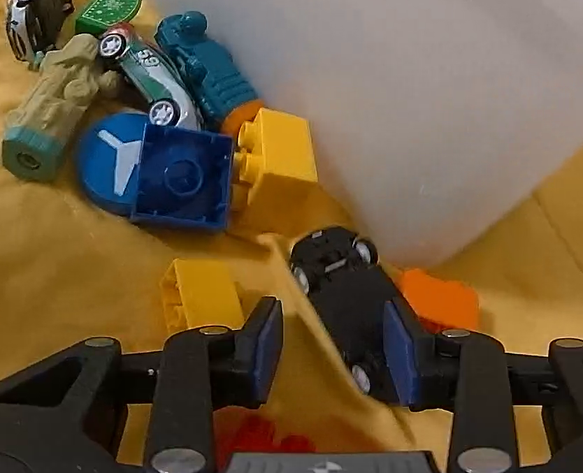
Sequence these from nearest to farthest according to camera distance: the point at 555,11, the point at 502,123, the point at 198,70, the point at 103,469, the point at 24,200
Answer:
the point at 103,469
the point at 555,11
the point at 502,123
the point at 24,200
the point at 198,70

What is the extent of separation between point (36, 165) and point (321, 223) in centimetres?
10.6

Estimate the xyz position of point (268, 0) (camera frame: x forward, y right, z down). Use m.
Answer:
(0.167, -0.009, -0.081)

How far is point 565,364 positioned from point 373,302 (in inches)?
3.69

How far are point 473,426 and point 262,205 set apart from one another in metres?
0.120

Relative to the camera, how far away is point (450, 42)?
12.6cm

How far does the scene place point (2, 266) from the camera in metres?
0.149

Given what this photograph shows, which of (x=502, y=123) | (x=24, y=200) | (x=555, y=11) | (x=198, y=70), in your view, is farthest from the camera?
(x=198, y=70)

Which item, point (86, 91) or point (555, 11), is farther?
point (86, 91)

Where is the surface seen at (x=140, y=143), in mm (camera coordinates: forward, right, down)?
(162, -49, -29)

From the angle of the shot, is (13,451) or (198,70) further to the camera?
(198,70)

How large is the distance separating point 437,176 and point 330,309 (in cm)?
5.5

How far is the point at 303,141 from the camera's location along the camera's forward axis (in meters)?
0.180

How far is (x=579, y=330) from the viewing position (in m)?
0.203

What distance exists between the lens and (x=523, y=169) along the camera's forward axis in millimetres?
138

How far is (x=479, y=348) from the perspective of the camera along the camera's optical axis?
92 mm

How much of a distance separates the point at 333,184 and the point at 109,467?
6.15 inches

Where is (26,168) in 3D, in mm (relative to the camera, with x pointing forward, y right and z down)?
(162, -91, -21)

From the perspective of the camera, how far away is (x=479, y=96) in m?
0.131

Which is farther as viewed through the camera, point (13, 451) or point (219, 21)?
point (219, 21)

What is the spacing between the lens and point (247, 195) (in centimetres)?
17.5

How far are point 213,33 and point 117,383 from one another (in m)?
0.155

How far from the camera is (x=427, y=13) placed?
12.5 cm
